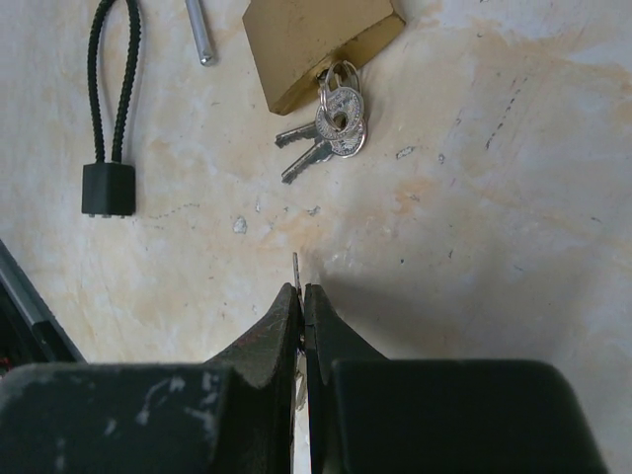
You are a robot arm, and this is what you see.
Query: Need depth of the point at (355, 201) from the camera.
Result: 0.142 metres
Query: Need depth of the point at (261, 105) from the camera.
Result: 0.168 metres
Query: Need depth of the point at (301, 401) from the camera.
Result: 0.090 metres
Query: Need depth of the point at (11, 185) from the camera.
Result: 0.377 metres
